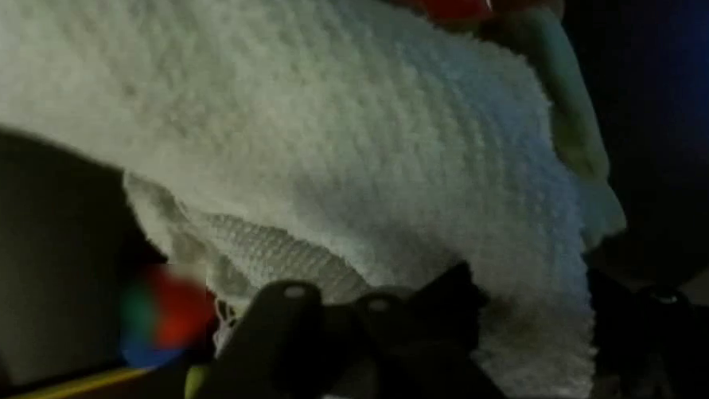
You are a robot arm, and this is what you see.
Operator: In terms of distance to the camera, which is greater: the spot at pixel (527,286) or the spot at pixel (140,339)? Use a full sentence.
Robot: In this photo, of the spot at pixel (527,286) and the spot at pixel (140,339), the more distant one is the spot at pixel (140,339).
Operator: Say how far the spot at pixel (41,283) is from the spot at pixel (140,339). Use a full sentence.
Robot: The spot at pixel (41,283) and the spot at pixel (140,339) sit about 61 mm from each other.
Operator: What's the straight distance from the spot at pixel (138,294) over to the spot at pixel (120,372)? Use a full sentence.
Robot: The direct distance between the spot at pixel (138,294) and the spot at pixel (120,372) works out to 67 mm.
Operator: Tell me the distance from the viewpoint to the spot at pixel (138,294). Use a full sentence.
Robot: Looking through the camera, the spot at pixel (138,294) is about 329 mm away.
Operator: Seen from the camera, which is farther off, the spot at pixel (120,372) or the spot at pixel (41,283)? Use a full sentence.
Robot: Out of the spot at pixel (120,372) and the spot at pixel (41,283), the one further from the camera is the spot at pixel (120,372).
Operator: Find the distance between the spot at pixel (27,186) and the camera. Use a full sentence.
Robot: In camera coordinates, the spot at pixel (27,186) has a depth of 273 mm.
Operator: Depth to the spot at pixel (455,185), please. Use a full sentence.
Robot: The spot at pixel (455,185) lies at roughly 128 mm from the camera.
